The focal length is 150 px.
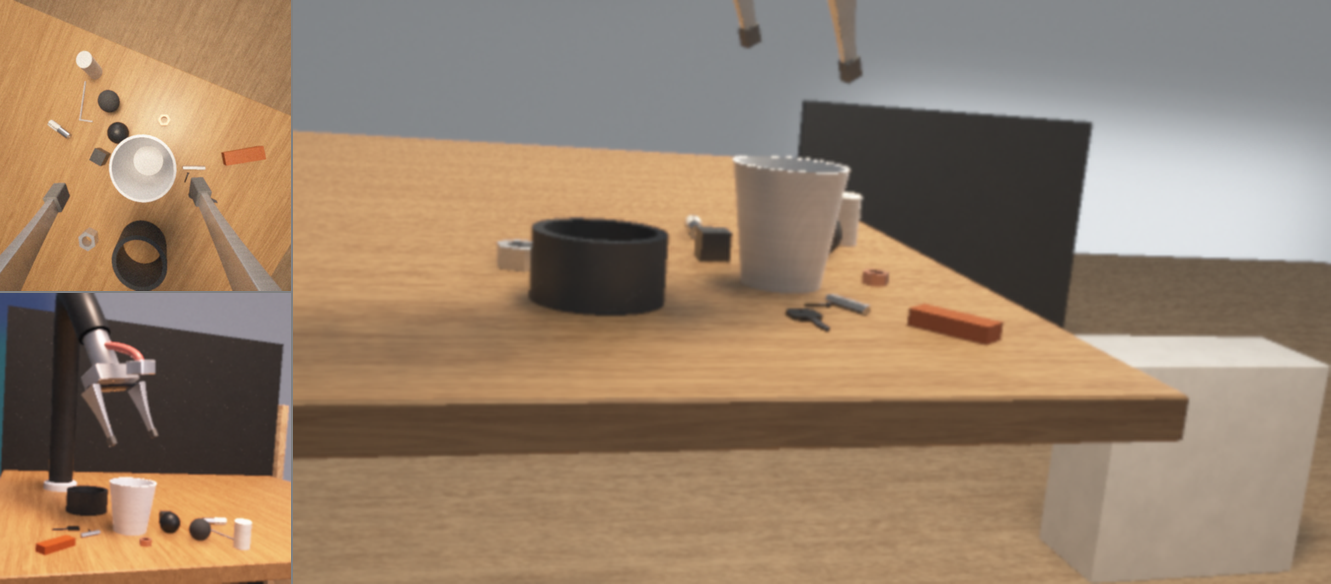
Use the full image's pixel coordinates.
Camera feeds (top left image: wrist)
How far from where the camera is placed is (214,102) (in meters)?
0.270

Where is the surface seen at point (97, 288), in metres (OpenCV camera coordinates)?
(-0.098, 0.289, 0.299)

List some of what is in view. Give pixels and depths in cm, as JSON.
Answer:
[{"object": "nut", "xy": [163, 116], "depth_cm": 27.3}, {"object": "block", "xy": [99, 156], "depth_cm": 26.9}, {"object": "cup", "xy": [142, 168], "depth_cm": 28.1}, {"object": "ball", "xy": [118, 132], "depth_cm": 25.0}]

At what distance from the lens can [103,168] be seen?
11.59 inches

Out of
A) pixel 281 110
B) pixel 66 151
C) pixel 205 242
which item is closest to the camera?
pixel 205 242

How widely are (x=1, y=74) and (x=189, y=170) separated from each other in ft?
1.461

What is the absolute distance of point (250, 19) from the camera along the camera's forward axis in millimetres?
1018

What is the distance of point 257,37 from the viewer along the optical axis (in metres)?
1.016

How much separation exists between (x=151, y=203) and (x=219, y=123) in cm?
19.1

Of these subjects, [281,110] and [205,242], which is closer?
[205,242]

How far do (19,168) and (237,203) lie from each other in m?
0.441

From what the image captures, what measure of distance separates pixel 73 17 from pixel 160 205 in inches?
60.53

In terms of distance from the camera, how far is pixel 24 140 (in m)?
0.313

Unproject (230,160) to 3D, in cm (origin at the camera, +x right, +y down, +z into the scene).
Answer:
(14.1, 2.5, 25.6)

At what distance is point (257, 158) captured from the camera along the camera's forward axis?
25.1cm

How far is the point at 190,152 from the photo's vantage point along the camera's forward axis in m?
0.276

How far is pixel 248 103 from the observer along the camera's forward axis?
0.865ft
